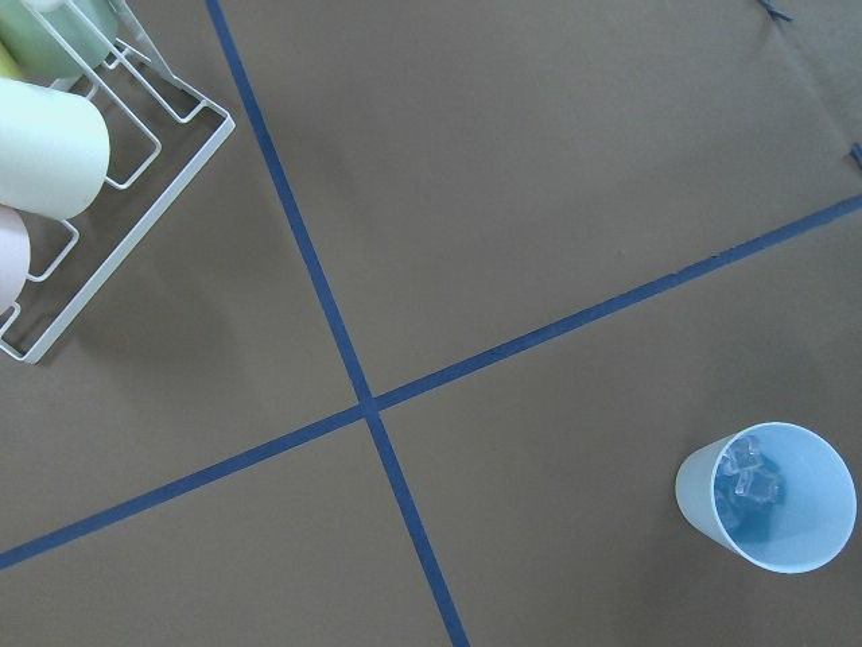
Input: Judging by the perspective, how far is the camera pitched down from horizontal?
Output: About 77°.
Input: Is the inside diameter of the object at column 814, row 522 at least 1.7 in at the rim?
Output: Yes.
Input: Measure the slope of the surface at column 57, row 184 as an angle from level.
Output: About 69°.
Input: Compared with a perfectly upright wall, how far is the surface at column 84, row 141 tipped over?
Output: About 33°.
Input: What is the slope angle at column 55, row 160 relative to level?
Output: About 66°.
